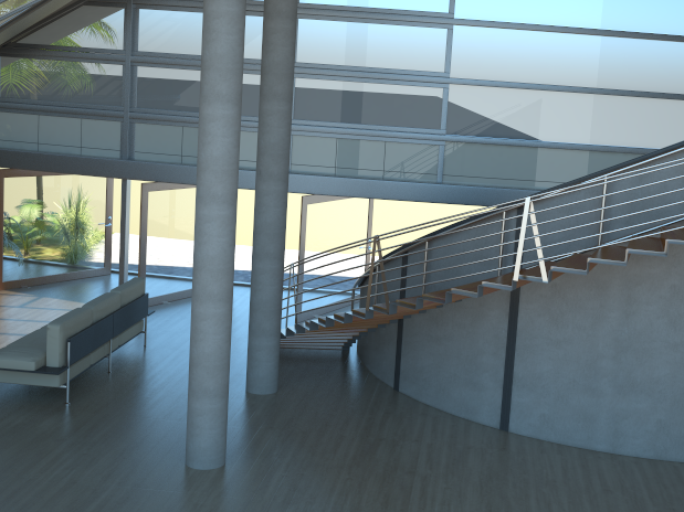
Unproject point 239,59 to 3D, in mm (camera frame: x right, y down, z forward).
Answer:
(-927, -1789, 8923)

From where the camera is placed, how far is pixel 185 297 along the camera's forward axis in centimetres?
1651

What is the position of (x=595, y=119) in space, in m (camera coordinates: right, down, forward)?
(3.94, -2.12, 14.92)

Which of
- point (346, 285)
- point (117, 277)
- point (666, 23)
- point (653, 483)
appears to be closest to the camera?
point (653, 483)

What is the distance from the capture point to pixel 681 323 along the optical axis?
9.92m

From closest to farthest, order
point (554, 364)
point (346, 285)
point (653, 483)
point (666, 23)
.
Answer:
1. point (653, 483)
2. point (554, 364)
3. point (666, 23)
4. point (346, 285)

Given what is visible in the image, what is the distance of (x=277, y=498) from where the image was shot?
895cm

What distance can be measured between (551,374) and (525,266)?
47.3 inches

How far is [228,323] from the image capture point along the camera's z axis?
937cm

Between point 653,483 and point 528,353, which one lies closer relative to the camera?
point 653,483

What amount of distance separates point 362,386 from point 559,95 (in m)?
5.76

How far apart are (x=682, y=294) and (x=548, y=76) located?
5.86m

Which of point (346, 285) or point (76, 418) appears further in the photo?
point (346, 285)

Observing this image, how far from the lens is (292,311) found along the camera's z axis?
16.0 metres

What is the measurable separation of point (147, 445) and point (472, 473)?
3.25 m

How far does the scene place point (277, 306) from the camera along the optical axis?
11673 mm

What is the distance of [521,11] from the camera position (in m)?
14.6

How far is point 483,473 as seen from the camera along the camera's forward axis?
9.67m

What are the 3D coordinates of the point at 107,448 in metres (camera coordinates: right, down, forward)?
(-2.28, 1.89, 9.95)

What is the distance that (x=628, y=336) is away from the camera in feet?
33.1

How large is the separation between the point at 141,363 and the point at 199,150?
15.0 ft

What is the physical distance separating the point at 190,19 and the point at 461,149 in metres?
4.65

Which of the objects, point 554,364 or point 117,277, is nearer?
point 554,364
